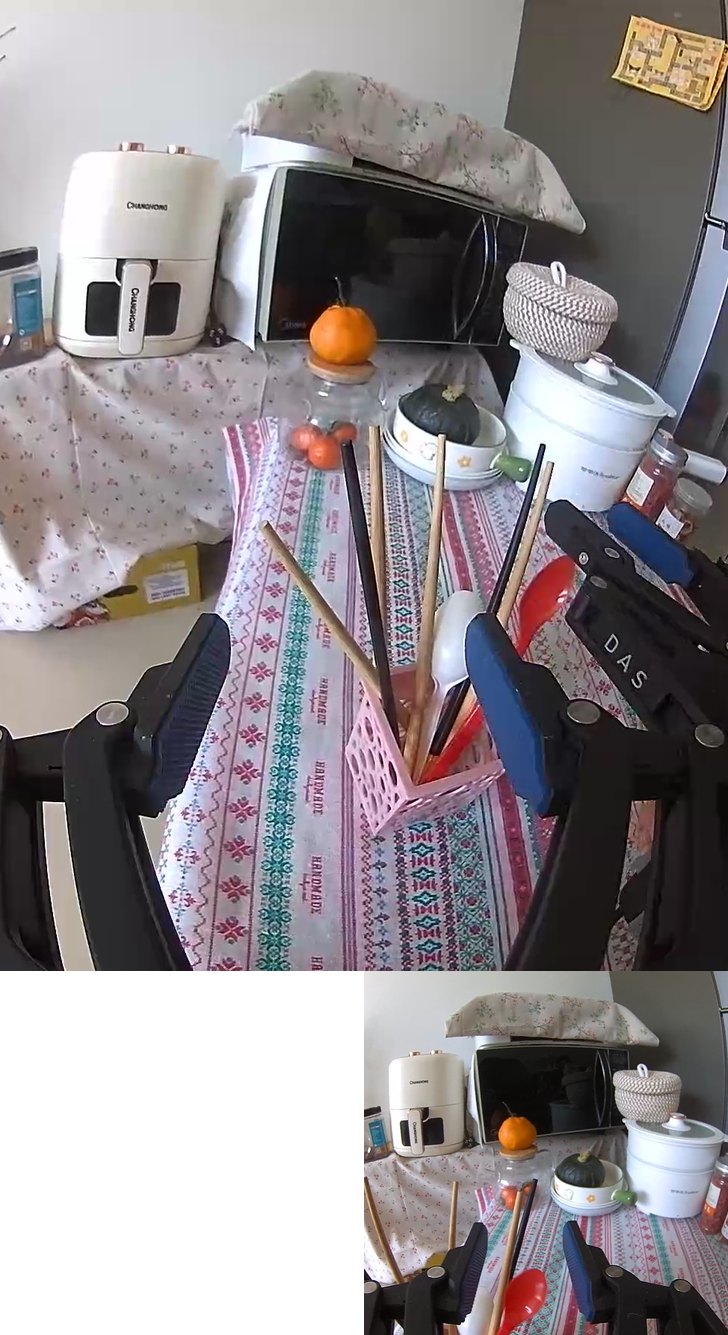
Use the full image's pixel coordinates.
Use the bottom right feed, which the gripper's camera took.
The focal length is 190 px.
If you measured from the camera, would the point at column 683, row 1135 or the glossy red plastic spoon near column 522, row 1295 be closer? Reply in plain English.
The glossy red plastic spoon near column 522, row 1295 is the nearer one.
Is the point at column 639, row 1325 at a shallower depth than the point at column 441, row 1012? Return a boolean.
True
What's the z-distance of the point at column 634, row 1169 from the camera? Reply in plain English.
Depth: 0.468 m.
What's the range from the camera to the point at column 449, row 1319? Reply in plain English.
It's 0.057 m away.
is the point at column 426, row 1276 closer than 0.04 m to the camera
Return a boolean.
False
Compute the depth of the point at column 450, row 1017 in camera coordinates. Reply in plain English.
0.422 m, roughly.
